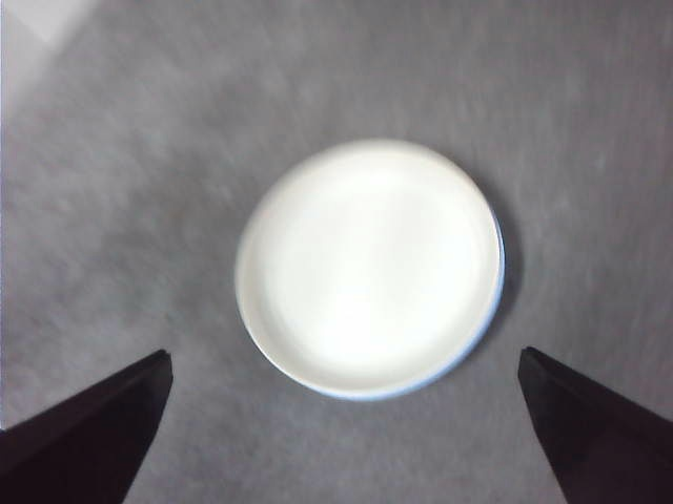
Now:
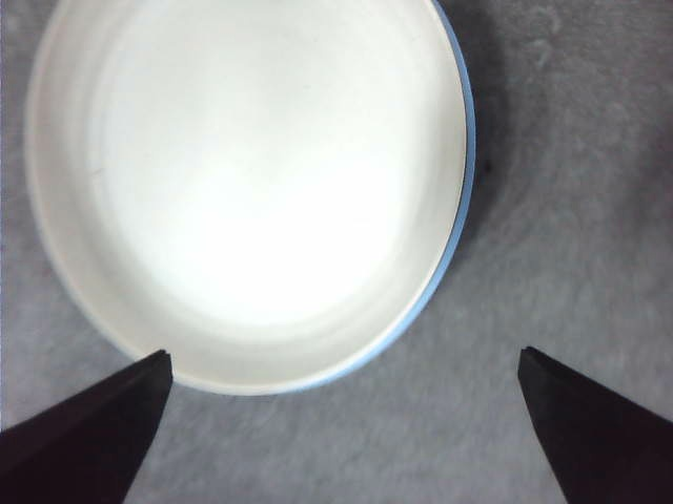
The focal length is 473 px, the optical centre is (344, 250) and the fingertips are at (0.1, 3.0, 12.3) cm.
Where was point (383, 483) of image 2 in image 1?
[435, 487]
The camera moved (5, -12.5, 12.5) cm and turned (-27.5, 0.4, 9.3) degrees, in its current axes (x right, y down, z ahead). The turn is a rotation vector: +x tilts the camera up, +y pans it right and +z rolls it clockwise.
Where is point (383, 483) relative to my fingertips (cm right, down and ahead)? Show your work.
Same point in image 1: (435, 487)
Lens distortion: small
Without the rotation = (435, 487) rotated by (27.5, -0.4, -9.3) degrees = (439, 228)
Parallax in y = 228 − 483 = -255 px
Pixels from centre = 228 − 250 = -22 px
Depth = (focal length × move down − pixels from centre × move ahead) / parallax = (473 × (-12.5) − (-22) × 12.5) / (-255) = (-5912.5 − (-275)) / (-255) = -5637.5 / (-255) = 22.1 cm
Right of the camera = (x − centre x) × depth / focal length = (383 − 344) × 22.1 / 473 = 1.8 cm
Down from the camera = (y − centre y) × depth / focal length = (483 − 250) × 22.1 / 473 = 10.9 cm
Offset = (right, down, depth) − fingertips = (1.8, 10.9, 22.1) − (0.1, 3.0, 12.3) = (1.7, 7.9, 9.8) cm
Between the fingers? no
